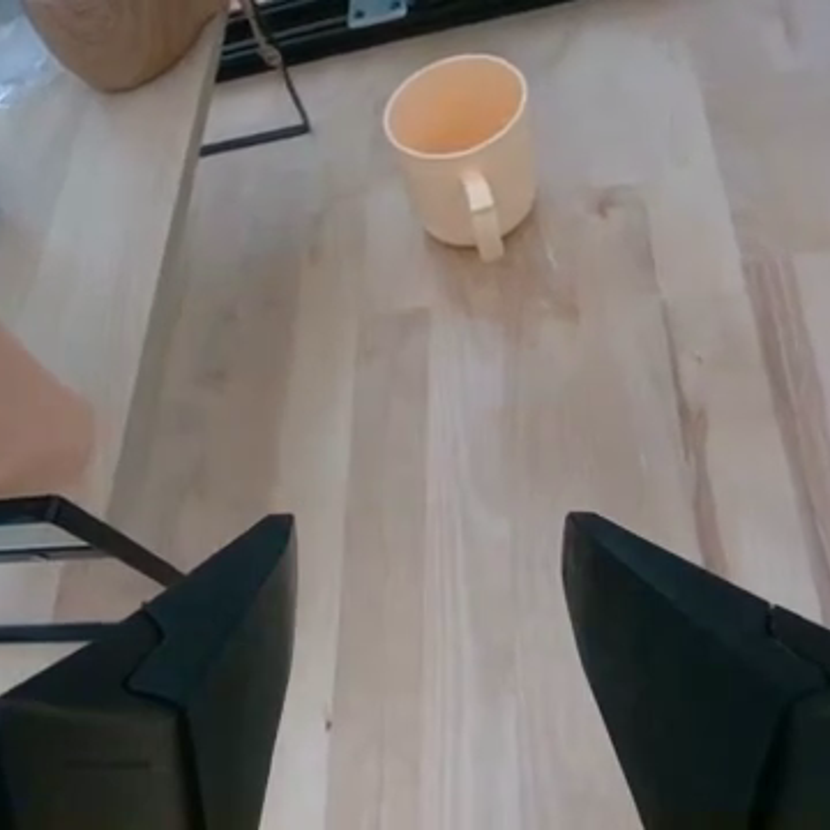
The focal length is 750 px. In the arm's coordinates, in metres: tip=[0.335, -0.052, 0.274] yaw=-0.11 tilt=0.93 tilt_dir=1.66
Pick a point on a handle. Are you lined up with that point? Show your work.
Handle: pixel (480, 194)
Spot straight below the gripper: (545, 775)
Error right in the image ≈ 0.006 m (measured in the arm's xy plane; from this camera angle, the point appears left of the landing spot)
Error up in the image ≈ 0.285 m
Image right, in the arm's axes = (cos(yaw), sin(yaw)) = (cos(-0.11), sin(-0.11)) = (0.994, -0.110)
Image up, in the arm's axes = (-sin(yaw), cos(yaw)) = (0.110, 0.994)
Move = error right × image right + error up × image up = 0.006 × (0.994, -0.110) + 0.285 × (0.110, 0.994) = (0.037, 0.283) m
Target = tip + move = (0.335, -0.052) + (0.037, 0.283) = (0.372, 0.231) m
Length of the move = √(0.037² + 0.283²) = 0.285 m
Lined up (within 0.02 m)? 0.285 ≥ 0.02, so no
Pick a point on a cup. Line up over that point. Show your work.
Cup: pixel (455, 111)
Spot straight below the gripper: (545, 775)
Error right in the image ≈ -0.005 m
Error up in the image ≈ 0.381 m
Image right, in the arm's axes = (cos(yaw), sin(yaw)) = (cos(-0.11), sin(-0.11)) = (0.994, -0.110)
Image up, in the arm's axes = (-sin(yaw), cos(yaw)) = (0.110, 0.994)
Move = error right × image right + error up × image up = -0.005 × (0.994, -0.110) + 0.381 × (0.110, 0.994) = (0.037, 0.379) m
Target = tip + move = (0.335, -0.052) + (0.037, 0.379) = (0.372, 0.327) m
Length of the move = √(0.037² + 0.379²) = 0.381 m
Already lined up (within 0.02 m)? 0.381 ≥ 0.02, so no
